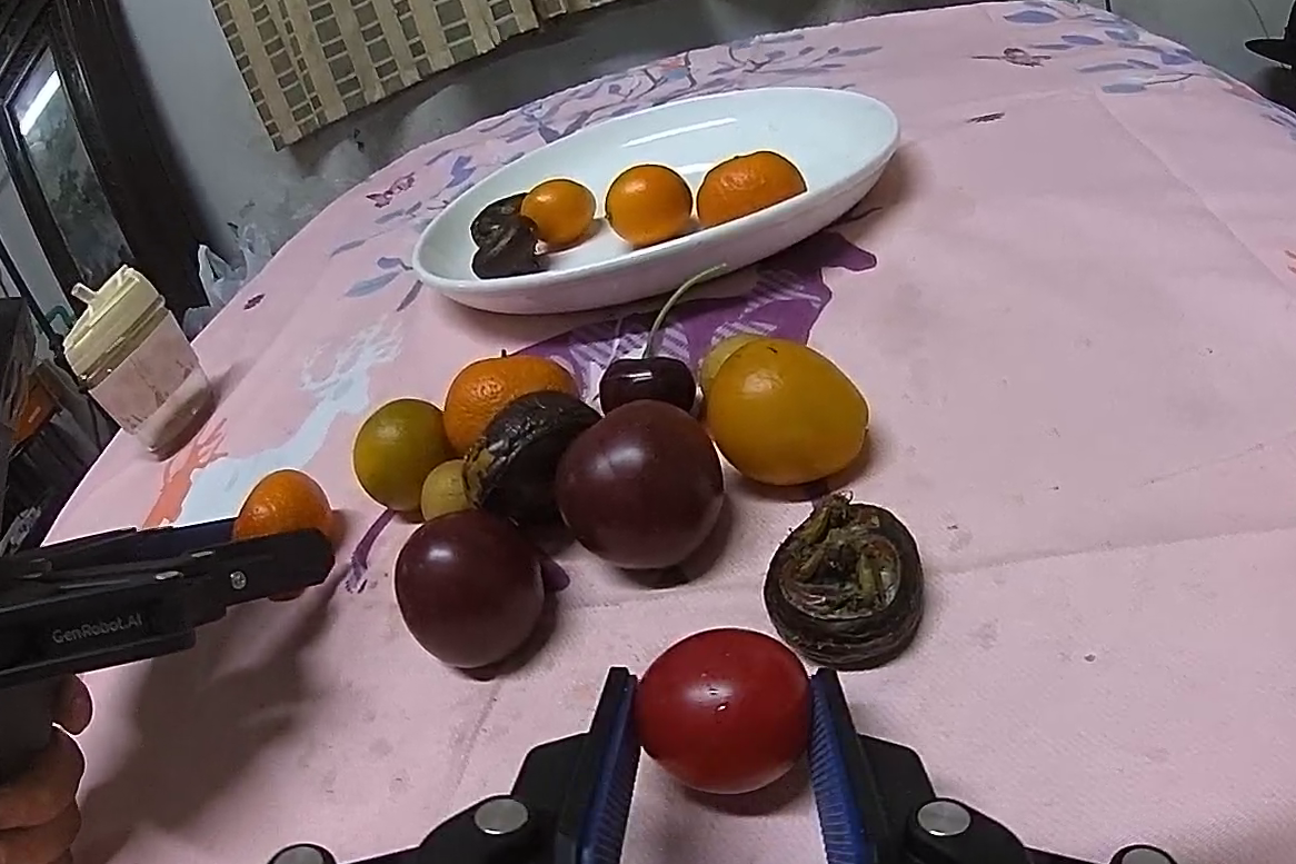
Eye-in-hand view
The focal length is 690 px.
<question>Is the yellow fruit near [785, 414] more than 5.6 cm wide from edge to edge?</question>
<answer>no</answer>
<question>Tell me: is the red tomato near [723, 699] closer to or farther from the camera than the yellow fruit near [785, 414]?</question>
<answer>closer</answer>
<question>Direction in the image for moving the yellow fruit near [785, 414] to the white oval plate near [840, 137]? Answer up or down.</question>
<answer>up</answer>
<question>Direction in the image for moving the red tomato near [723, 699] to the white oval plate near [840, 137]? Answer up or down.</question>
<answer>up</answer>
